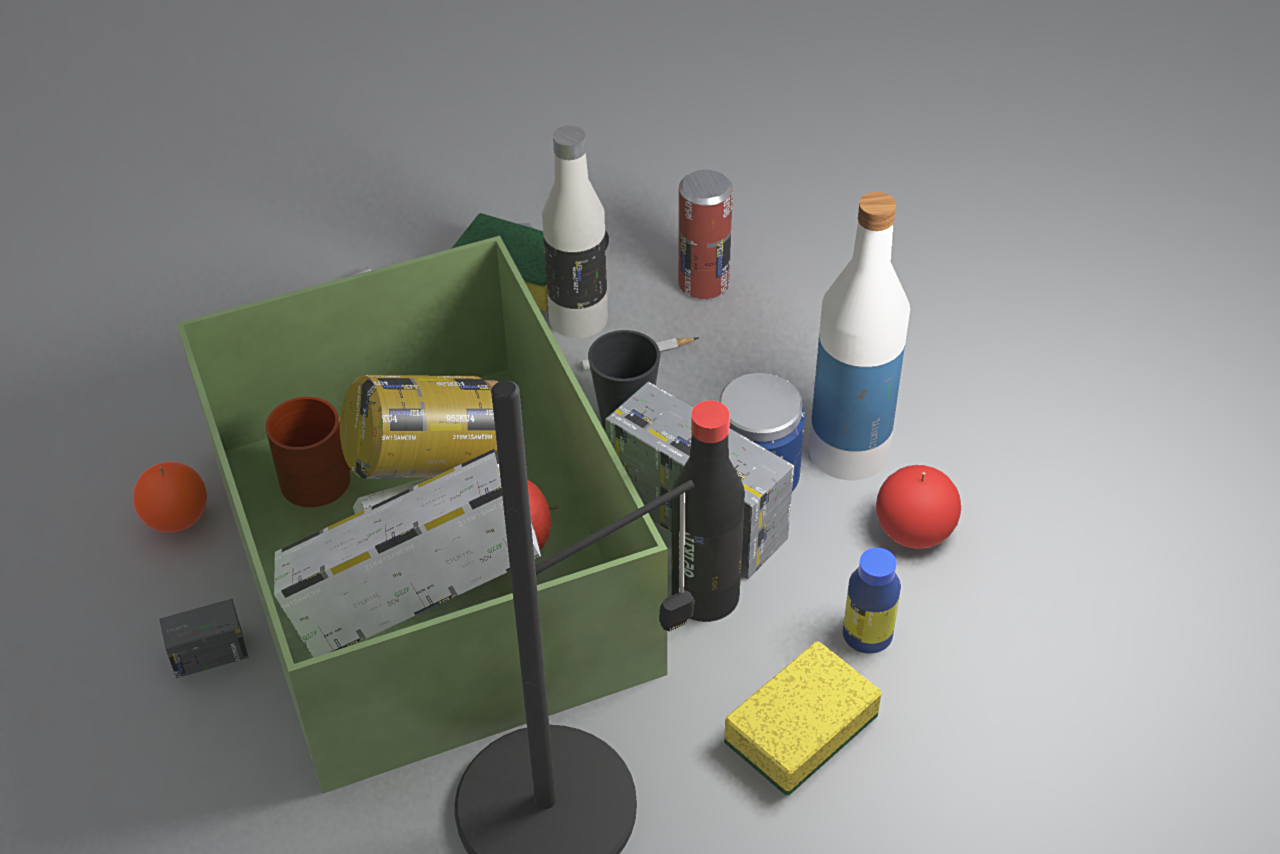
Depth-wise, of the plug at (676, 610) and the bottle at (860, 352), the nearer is the plug.
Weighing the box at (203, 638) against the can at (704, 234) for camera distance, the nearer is the box.
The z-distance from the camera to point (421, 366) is 1.66 m.
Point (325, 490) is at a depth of 1.58 m.
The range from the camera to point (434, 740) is 1.40 m.
